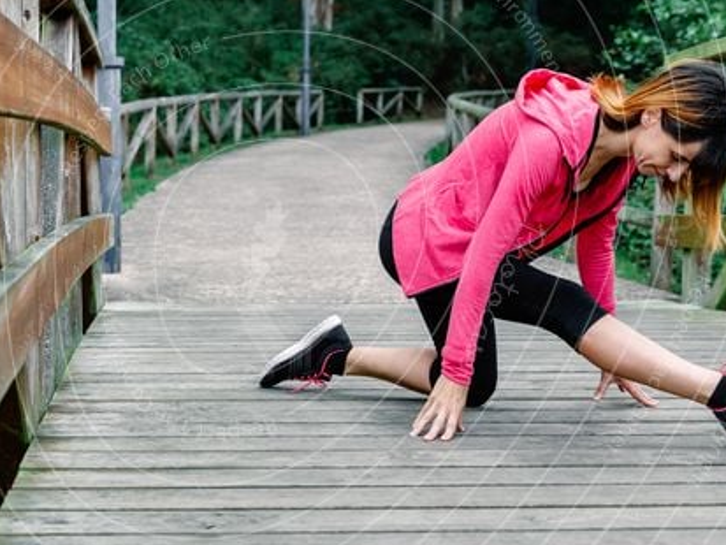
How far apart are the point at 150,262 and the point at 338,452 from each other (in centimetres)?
435

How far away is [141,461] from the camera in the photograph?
2.26 meters

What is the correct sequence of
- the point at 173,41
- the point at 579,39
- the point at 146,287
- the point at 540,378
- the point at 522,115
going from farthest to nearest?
the point at 579,39 > the point at 173,41 > the point at 146,287 > the point at 540,378 > the point at 522,115

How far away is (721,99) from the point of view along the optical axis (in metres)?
2.28

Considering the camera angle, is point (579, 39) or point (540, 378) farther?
point (579, 39)

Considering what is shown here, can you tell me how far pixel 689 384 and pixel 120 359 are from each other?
1585 millimetres

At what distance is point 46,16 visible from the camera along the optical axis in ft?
10.9

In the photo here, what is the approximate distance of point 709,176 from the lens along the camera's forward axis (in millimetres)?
2316

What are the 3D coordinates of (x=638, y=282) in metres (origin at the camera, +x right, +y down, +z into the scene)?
(1.46, 0.05, 6.77)

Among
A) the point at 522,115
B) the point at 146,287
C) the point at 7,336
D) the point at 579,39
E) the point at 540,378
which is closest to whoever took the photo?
the point at 7,336

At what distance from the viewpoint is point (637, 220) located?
18.5 ft

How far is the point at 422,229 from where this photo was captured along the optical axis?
8.71 feet

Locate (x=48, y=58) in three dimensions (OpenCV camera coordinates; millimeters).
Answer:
(-576, -392, 2262)

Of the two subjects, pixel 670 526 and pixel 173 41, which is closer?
pixel 670 526

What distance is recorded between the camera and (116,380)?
3.10 metres

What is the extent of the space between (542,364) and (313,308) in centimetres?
138

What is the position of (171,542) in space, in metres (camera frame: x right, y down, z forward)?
(-0.28, 0.39, 1.79)

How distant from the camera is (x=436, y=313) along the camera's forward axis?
8.83 feet

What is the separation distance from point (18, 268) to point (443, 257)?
0.92 meters

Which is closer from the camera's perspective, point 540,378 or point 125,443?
point 125,443

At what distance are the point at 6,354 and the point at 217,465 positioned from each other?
63cm

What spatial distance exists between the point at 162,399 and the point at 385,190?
306 inches
